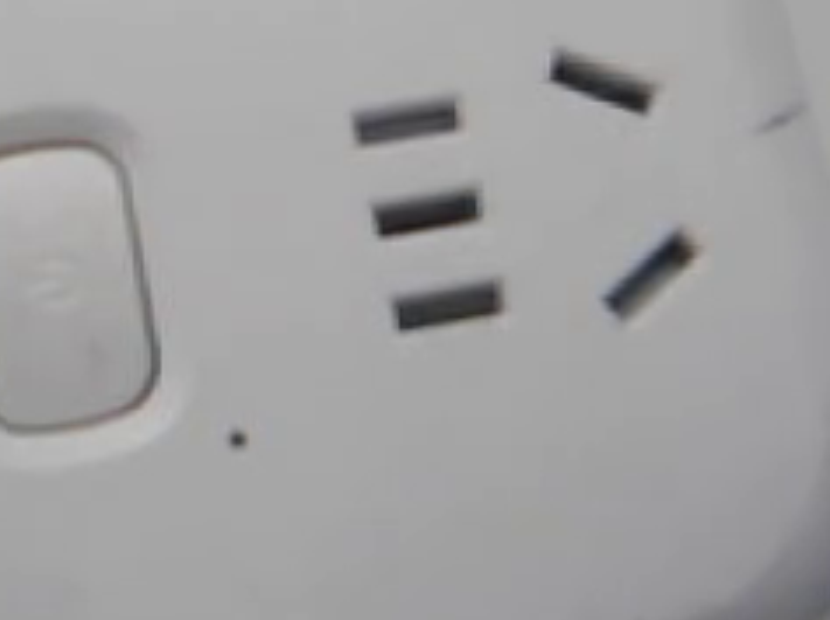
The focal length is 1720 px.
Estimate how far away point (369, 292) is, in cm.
9.9
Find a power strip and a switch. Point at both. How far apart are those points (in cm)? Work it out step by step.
Power strip: pixel (337, 352), depth ≈ 9.7 cm
Switch: pixel (43, 218), depth ≈ 9.7 cm
Difference in the image plane ≈ 1.8 cm
Depth difference = 9.7 − 9.7 = 0.0 cm
Straight-line distance = √(difference in the image plane² + depth difference²) = √(1.8² + 0.0²) = 1.8 cm
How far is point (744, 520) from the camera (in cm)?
10.0
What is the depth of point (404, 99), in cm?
10.2
